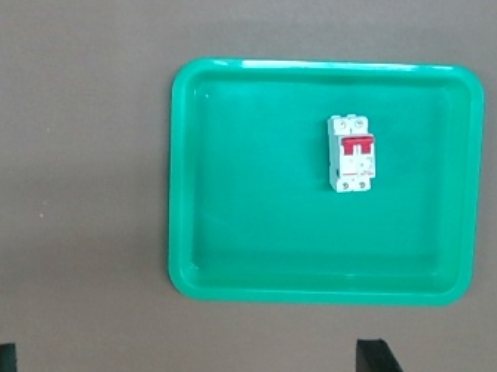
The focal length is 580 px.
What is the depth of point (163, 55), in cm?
63.1
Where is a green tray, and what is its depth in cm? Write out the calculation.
Position in the image: (261, 230)
Endpoints: (171, 178), (476, 186)
Apparent size = √((476 − 171)² + (186 − 178)²) = 305 px
Actual size ≈ 32.9 cm
Distance from the camera = focal length × actual size / apparent size = 580 × 32.9 / 305 = 62.6 cm
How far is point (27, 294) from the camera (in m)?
0.66
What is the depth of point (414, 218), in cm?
64.4
